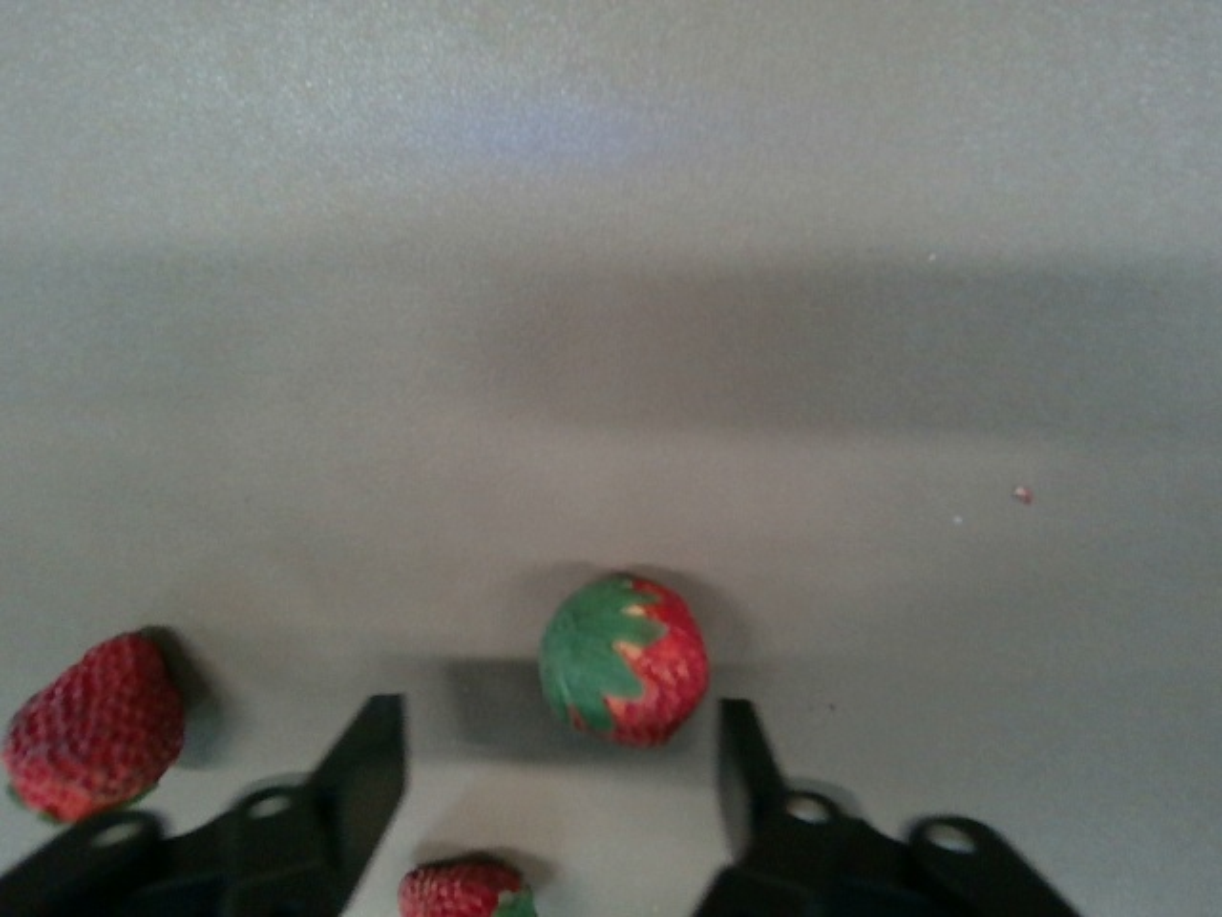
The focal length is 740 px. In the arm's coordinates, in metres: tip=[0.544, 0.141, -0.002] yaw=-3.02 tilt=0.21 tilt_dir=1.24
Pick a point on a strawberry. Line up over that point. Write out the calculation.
Strawberry: at (90, 744)
Spot straight below the gripper: (570, 717)
Gap right in the picture ≈ -0.098 m
Gap up in the picture ≈ 0.005 m, after correcting for the viewing angle (in raw pixels, the point is below the landing spot)
Picture right, in the arm's axes = (cos(yaw), sin(yaw)) = (cos(-3.02), sin(-3.02)) = (-0.993, -0.121)
Picture up, in the arm's axes = (-sin(yaw), cos(yaw)) = (0.121, -0.993)
Move = gap right × picture right + gap up × picture up = -0.098 × (-0.993, -0.121) + 0.005 × (0.121, -0.993) = (0.098, 0.007) m
Goal = tip + move = (0.544, 0.141) + (0.098, 0.007) = (0.642, 0.148) m
Distance to move = √(0.098² + 0.007²) = 0.098 m
Lined up to begin with (within 0.02 m)? 0.098 ≥ 0.02, so no
